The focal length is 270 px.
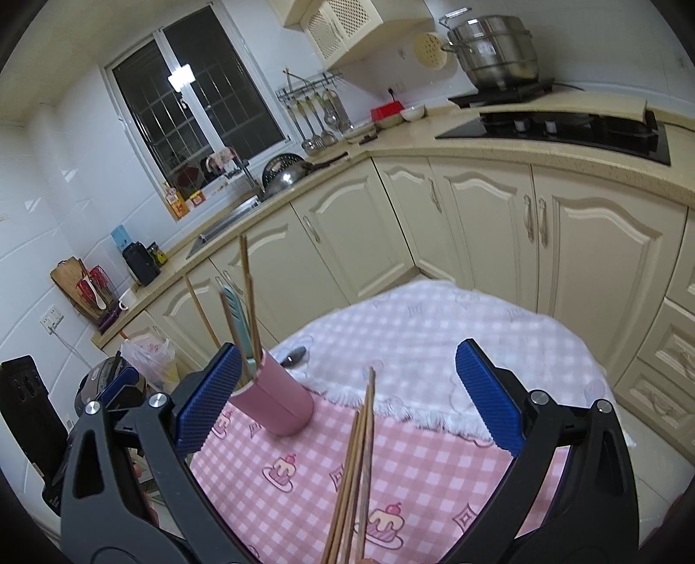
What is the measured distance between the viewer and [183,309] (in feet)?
3.484

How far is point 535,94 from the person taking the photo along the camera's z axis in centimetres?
52.2

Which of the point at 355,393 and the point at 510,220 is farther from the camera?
the point at 510,220

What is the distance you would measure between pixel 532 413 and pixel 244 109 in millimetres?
1886

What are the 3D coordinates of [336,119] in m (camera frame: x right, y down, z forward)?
(-0.086, -0.974, 1.573)

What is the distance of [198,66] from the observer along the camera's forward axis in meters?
1.164

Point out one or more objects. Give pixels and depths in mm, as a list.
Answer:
- spoon (295, 356): 406 mm

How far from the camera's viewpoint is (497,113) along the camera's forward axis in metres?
0.647

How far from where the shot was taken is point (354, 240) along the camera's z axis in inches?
51.42

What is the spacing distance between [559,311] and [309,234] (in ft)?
3.426

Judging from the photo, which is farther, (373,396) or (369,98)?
(369,98)

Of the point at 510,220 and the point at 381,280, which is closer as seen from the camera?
the point at 510,220

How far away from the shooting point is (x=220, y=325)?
3.812 feet

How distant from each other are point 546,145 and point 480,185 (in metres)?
0.263

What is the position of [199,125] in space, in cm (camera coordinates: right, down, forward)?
(-95.8, -90.3, 133.2)

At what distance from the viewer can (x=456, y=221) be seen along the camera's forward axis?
3.017ft

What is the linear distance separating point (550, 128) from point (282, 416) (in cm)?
78.9

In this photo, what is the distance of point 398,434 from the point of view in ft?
0.805
